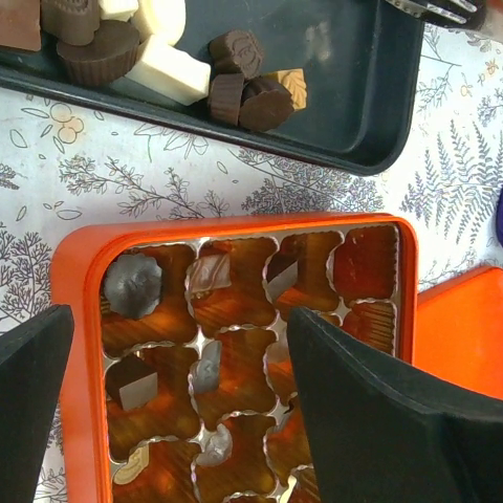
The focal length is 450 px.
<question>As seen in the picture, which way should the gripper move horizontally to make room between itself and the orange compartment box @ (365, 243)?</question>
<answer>left</answer>
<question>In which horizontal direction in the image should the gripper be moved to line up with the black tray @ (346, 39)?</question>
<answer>right</answer>
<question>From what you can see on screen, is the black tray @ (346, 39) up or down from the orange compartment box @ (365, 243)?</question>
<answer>up</answer>
